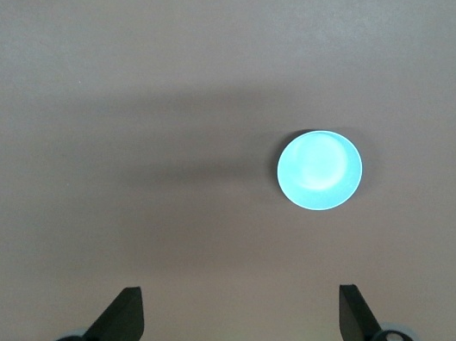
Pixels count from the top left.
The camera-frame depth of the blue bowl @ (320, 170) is 52.0 cm.
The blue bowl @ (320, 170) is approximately 12.4 cm in width.
